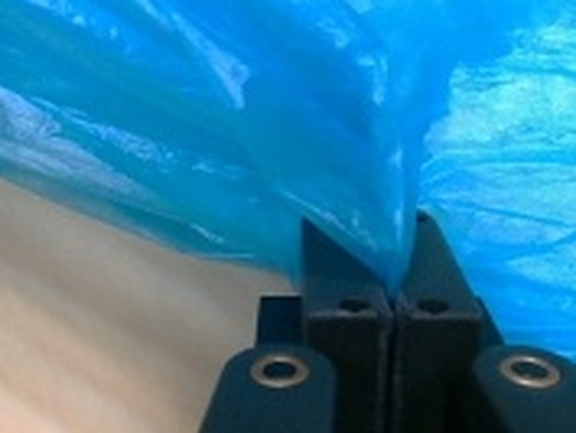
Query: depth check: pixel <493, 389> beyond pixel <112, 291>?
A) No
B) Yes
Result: A)
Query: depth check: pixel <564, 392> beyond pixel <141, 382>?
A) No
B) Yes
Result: A)
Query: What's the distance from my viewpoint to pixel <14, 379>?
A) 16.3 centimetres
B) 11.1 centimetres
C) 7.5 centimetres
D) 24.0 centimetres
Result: B)
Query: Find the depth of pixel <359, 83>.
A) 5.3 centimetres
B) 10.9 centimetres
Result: B)
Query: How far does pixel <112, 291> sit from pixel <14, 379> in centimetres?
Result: 2.0 centimetres.
